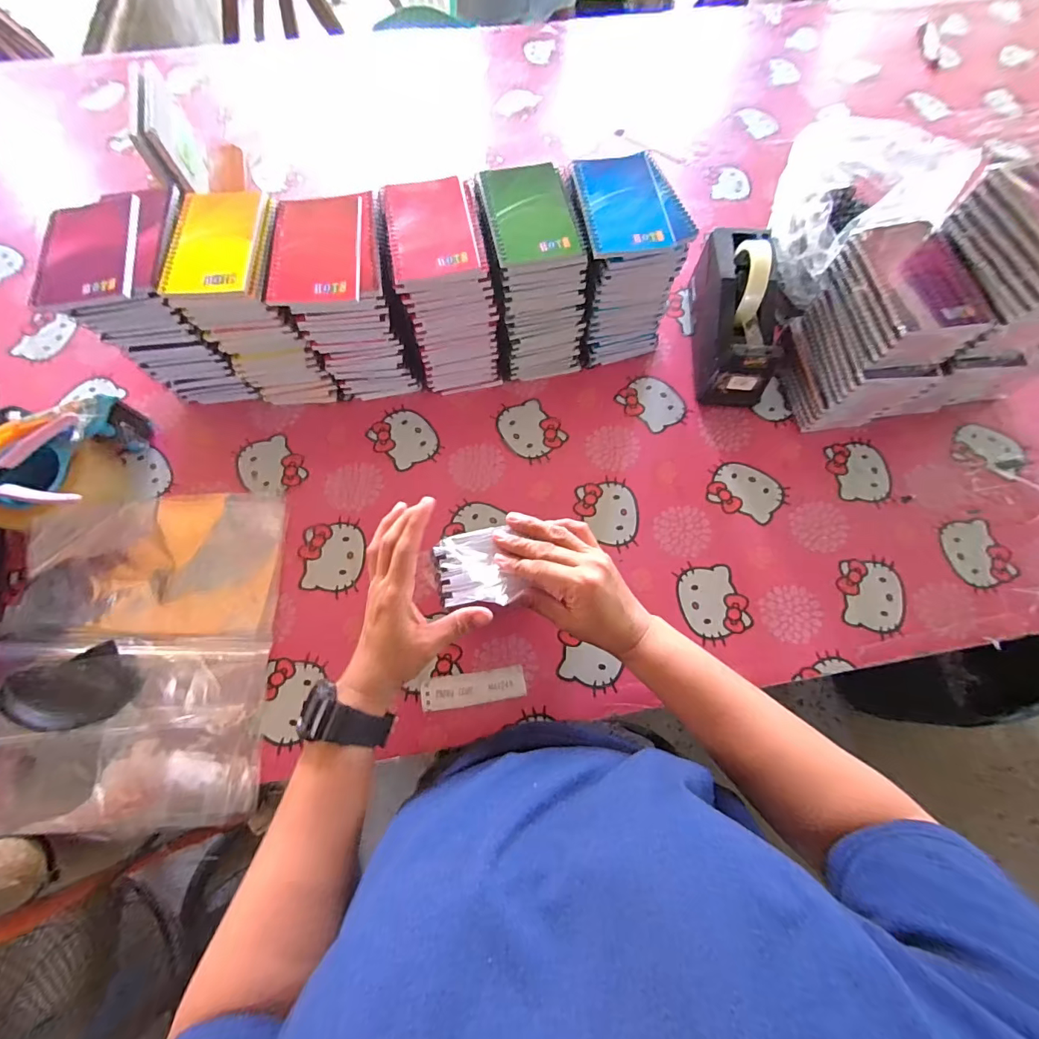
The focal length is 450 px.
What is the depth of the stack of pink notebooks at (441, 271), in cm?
53.0
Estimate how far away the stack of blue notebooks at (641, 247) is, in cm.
54.3
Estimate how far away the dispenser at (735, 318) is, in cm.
55.9
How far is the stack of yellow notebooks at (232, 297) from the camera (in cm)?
51.8
